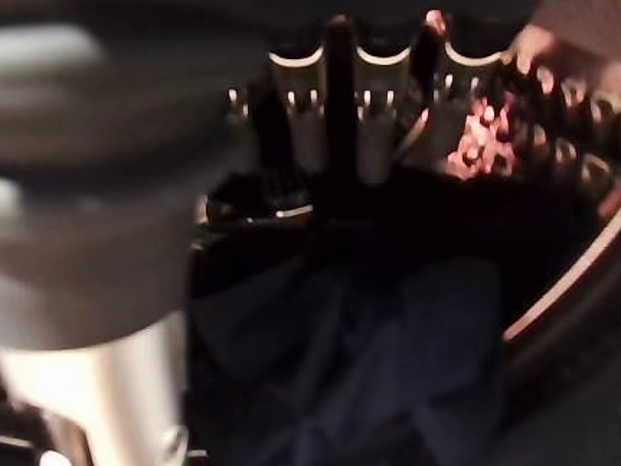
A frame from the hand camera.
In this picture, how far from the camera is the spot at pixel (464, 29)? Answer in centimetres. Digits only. 9.7
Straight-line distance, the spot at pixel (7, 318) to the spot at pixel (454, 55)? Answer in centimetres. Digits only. 10.2
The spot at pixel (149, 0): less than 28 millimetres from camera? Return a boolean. false
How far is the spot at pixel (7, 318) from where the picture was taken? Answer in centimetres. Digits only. 6.5
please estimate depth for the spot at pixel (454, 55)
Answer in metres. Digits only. 0.108
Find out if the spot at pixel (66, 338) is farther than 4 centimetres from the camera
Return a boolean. true
